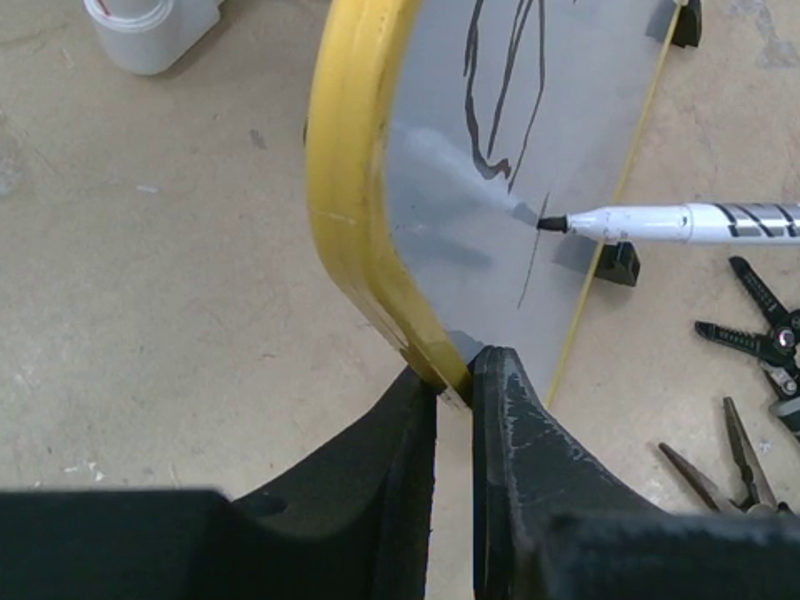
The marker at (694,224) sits 2.4in from the gripper's fingertips.
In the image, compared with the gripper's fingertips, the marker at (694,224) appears higher.
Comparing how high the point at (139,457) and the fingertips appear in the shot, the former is lower.
